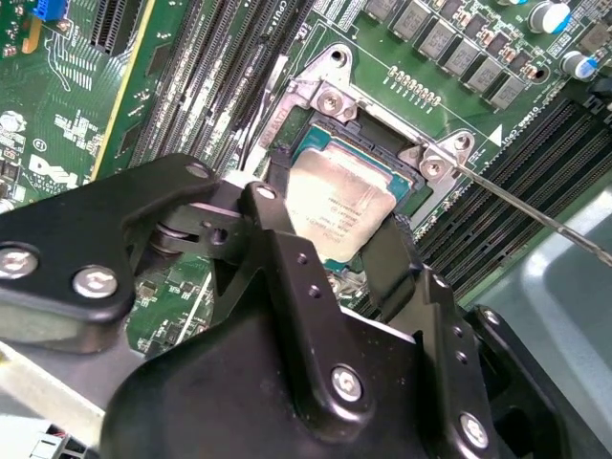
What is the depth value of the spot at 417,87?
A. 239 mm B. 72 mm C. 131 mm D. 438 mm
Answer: C.
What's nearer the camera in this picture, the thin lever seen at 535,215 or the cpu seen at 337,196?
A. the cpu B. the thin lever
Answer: B.
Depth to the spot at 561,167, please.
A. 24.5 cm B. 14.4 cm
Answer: B.
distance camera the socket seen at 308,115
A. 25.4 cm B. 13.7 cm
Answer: B.
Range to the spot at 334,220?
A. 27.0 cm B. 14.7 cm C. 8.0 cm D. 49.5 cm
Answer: B.
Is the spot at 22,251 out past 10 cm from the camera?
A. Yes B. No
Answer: B.
